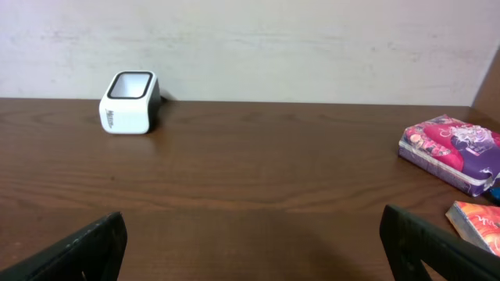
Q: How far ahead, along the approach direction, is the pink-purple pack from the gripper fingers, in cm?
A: 25.1 cm
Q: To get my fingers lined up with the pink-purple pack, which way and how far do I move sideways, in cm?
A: right by 28.7 cm
